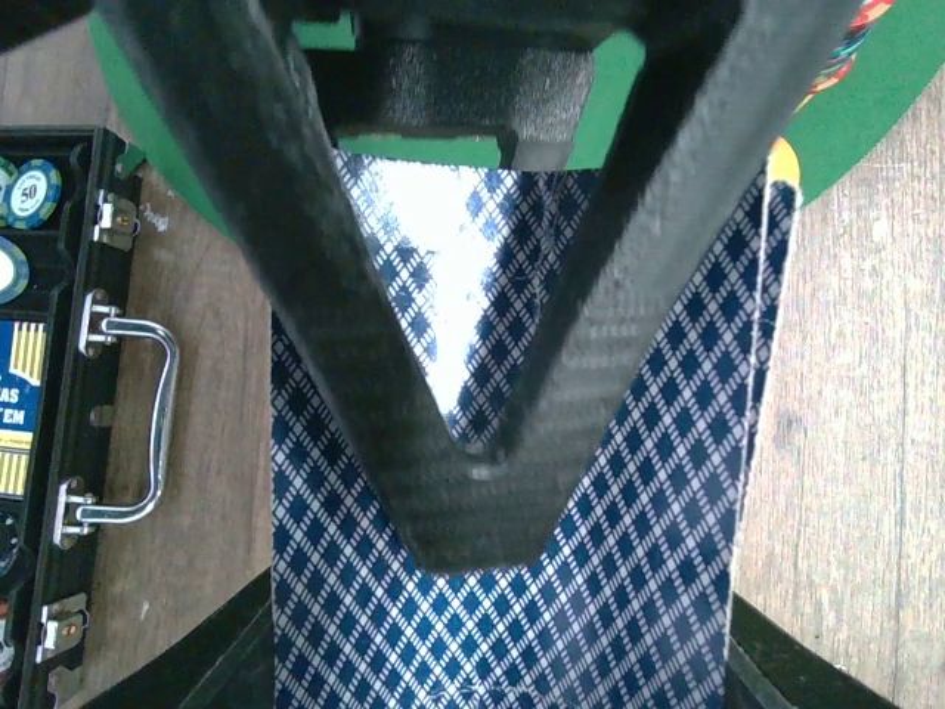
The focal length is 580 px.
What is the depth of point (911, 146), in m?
0.253
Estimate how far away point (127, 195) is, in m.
0.309
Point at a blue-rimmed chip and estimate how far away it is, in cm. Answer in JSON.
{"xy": [31, 200], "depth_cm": 30.6}
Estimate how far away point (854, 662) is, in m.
0.241
